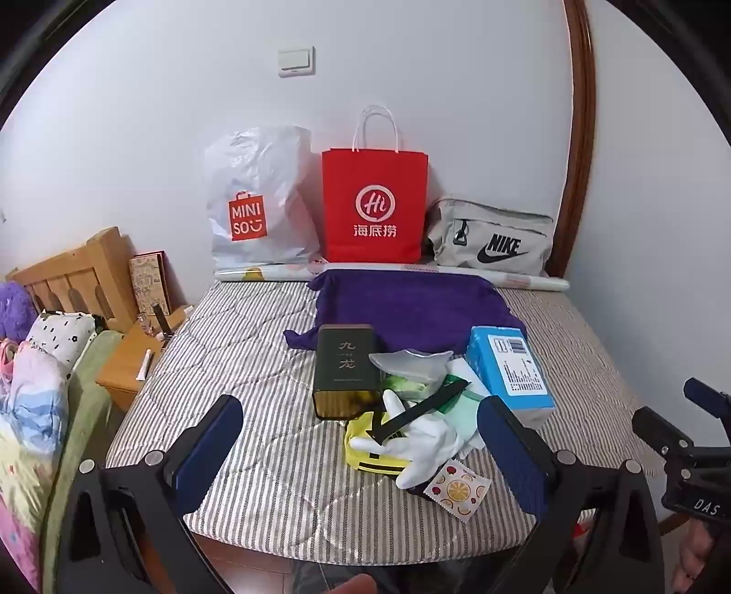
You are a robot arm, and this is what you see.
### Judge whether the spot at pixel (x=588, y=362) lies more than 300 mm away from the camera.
Yes.

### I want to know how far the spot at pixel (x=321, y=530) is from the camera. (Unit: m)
0.226 m.

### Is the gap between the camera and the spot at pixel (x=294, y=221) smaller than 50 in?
Yes.

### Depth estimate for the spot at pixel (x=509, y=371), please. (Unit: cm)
32.9 cm.

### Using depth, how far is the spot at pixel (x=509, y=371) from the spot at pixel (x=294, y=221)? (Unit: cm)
49.4 cm.

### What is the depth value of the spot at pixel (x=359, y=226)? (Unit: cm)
61.1 cm.

